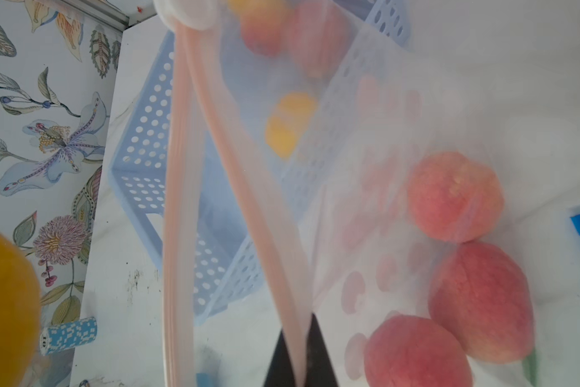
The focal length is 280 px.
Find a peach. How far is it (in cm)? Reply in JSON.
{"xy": [415, 361], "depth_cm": 15.9}
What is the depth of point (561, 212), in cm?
19.5
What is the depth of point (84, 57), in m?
0.596
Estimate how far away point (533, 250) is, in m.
0.201
